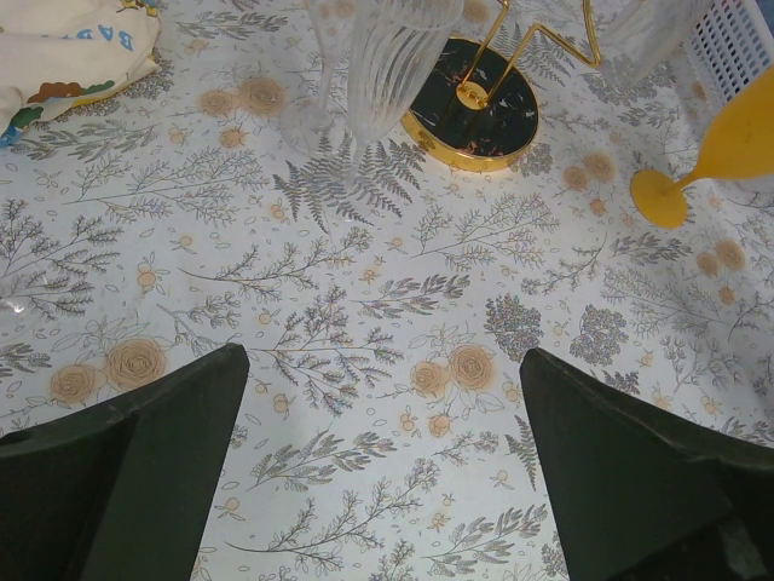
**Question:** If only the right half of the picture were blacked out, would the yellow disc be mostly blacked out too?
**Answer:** Yes

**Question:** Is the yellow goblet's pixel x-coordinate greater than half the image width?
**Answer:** Yes

